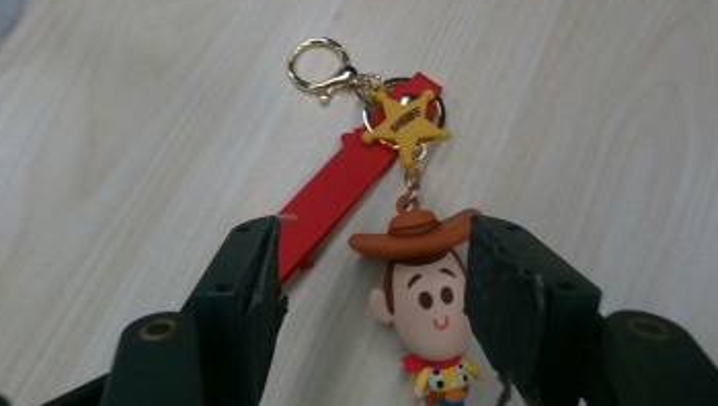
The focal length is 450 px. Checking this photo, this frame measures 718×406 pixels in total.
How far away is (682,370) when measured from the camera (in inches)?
2.33

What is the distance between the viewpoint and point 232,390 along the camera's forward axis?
0.071m

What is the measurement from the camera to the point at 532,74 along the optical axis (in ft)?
0.570

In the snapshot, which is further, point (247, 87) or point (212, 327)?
point (247, 87)

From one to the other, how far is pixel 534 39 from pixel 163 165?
0.493ft

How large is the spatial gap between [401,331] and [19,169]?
0.155 metres

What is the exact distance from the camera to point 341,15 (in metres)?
0.180

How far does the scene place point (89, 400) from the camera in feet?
0.203

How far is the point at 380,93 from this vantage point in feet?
0.526

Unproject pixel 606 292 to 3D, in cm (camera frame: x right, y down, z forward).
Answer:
(8.3, 3.0, 15.2)

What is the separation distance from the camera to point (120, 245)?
156 millimetres

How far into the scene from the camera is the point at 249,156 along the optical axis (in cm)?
16.5

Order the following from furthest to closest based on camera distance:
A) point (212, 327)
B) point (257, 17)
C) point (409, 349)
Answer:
point (257, 17) → point (409, 349) → point (212, 327)

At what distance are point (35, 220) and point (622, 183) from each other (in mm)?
214

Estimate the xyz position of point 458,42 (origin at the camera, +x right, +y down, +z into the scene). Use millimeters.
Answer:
(39, -63, 177)

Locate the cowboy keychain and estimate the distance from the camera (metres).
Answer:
[427, 314], 0.126 metres

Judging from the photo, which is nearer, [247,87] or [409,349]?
[409,349]

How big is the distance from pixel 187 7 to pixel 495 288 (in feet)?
0.548
